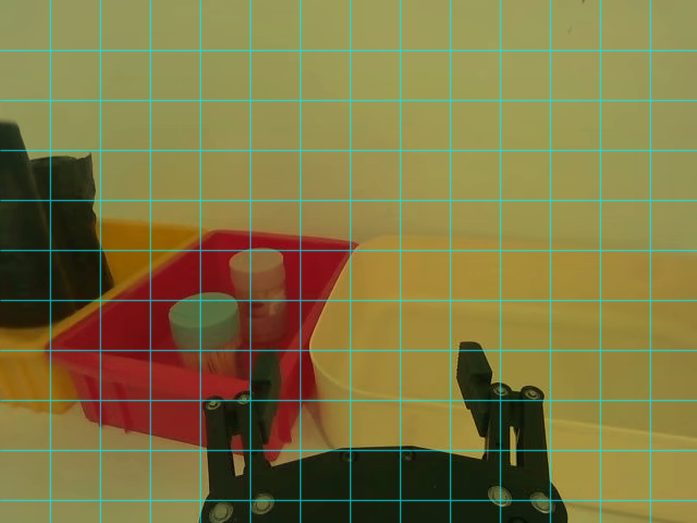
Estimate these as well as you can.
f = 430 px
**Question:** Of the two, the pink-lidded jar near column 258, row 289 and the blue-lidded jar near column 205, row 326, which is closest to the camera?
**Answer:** blue-lidded jar

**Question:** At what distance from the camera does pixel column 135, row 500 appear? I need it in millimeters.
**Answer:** 269

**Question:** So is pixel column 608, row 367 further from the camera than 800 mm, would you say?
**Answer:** No.

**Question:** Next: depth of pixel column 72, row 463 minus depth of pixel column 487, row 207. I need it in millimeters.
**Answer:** -158

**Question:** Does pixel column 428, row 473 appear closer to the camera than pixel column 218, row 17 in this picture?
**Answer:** Yes.

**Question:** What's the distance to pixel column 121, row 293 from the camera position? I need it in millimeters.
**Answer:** 364

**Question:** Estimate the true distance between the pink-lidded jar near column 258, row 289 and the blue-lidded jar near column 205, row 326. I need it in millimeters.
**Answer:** 89

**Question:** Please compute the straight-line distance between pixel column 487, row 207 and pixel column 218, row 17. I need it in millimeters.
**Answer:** 336

